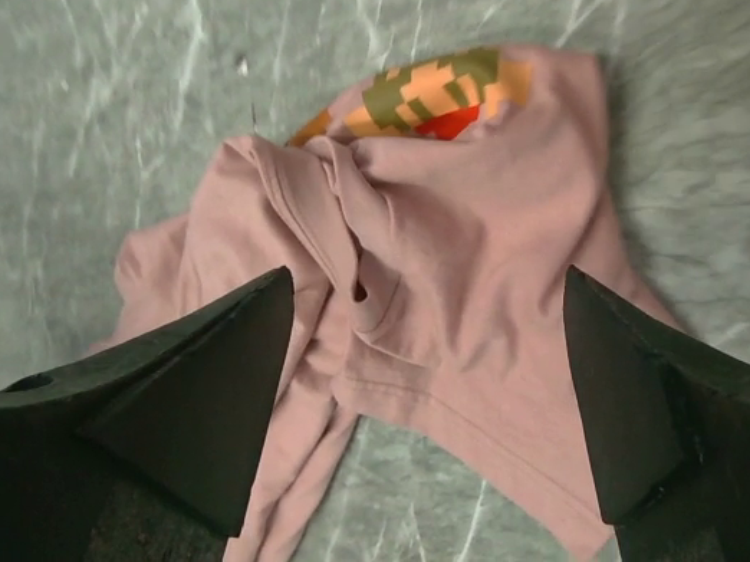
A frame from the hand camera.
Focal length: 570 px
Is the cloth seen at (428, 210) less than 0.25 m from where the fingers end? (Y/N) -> Y
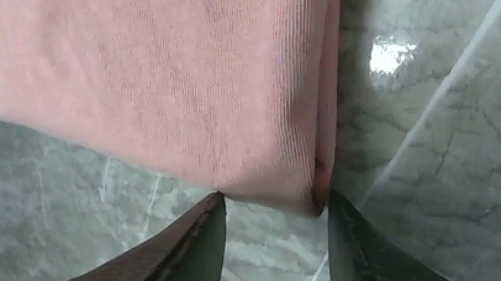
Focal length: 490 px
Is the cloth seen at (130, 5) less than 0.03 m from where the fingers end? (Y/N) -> N
